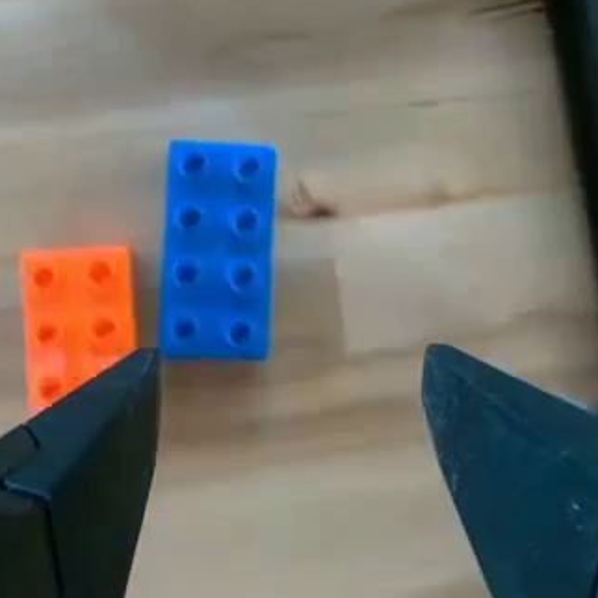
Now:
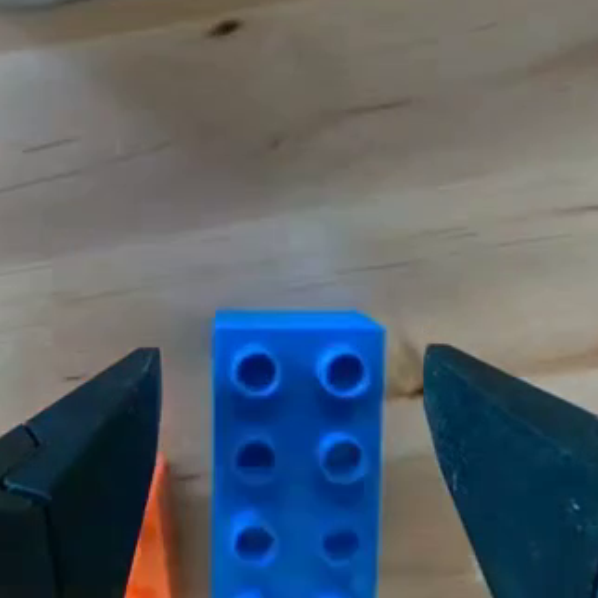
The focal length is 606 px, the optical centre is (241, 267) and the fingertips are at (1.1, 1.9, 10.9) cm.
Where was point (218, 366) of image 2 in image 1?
[169, 166]
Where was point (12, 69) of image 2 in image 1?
[52, 3]
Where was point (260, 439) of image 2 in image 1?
[194, 206]
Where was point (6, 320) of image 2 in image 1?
[31, 154]
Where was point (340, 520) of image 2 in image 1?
[243, 262]
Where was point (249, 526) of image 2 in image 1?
[183, 263]
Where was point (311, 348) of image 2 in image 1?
[229, 154]
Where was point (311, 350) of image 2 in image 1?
[229, 155]
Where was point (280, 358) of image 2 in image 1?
[209, 158]
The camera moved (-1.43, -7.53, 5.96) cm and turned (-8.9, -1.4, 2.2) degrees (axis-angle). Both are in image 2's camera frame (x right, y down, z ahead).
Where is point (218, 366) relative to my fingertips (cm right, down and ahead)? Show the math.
Match in image 1: (169, 166)
Lens distortion: small
Without the rotation = (169, 166) rotated by (8.9, 1.4, -2.2) degrees = (176, 69)
Parallax in y = 69 - 366 = -297 px
Pixels from centre = 69 - 267 = -198 px
Depth = (focal length * move down - pixels from centre * move ahead) / parallax = (606 * (-7.53) - (-198) * 5.96) / (-297) = (-4563.18 - (-1180.08)) / (-297) = -3383.1 / (-297) = 11.4 cm
Right of the camera = (x - centre x) * depth / focal length = (218 - 241) * 11.4 / 606 = -0.4 cm
Down from the camera = (y - centre y) * depth / focal length = (366 - 267) * 11.4 / 606 = 1.9 cm
From the fingertips = (right, down, depth) - fingertips = (-0.4, 1.9, 11.4) - (1.1, 1.9, 10.9) = (-1.5, 0.0, 0.5) cm
If I closed now, would that point be between the fingertips? yes
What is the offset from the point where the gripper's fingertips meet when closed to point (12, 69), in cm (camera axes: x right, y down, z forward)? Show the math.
Match in image 1: (52, 3)
Lens distortion: small
Without the rotation = (52, 3) rotated by (8.9, 1.4, -2.2) degrees = (40, -107)
Parallax in y = -107 - 69 = -176 px
Pixels from centre = -107 - 267 = -374 px
Depth = (focal length * move down - pixels from centre * move ahead) / parallax = (606 * (-7.53) - (-374) * 5.96) / (-176) = (-4563.18 - (-2229.04)) / (-176) = -2334.14 / (-176) = 13.3 cm
Right of the camera = (x - centre x) * depth / focal length = (12 - 241) * 13.3 / 606 = -5.0 cm
Down from the camera = (y - centre y) * depth / focal length = (69 - 267) * 13.3 / 606 = -4.3 cm
From the fingertips = (right, down, depth) - fingertips = (-5.0, -4.3, 13.3) - (1.1, 1.9, 10.9) = (-6.1, -6.2, 2.4) cm
If I closed now, would that point be between the fingertips? no
